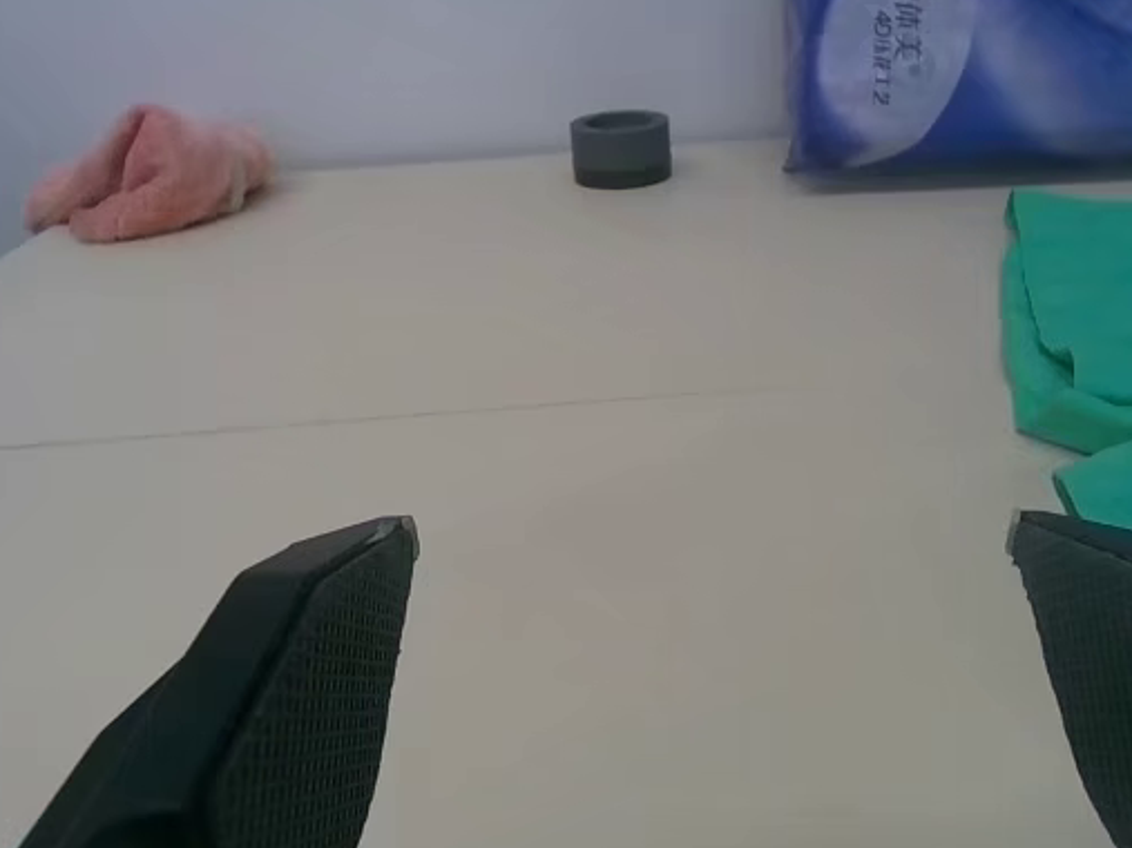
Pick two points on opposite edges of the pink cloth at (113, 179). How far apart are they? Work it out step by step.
Real span ≈ 15.5 cm
Opposite edges: (27, 201), (261, 142)
Apparent span = √((261 - 27)² + (201 - 142)²) = 241 px
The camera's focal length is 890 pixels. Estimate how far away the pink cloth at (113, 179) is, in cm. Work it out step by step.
Distance from the camera = focal length · real span / apparent span = 890 · 15.5 / 241 = 57.2 cm
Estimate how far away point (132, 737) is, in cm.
6.1
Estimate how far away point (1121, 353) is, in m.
0.305
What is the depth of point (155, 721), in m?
0.062
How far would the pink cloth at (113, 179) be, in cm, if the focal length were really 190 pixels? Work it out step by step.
Distance from the camera = focal length · real span / apparent span = 190 · 15.5 / 241 = 12.2 cm
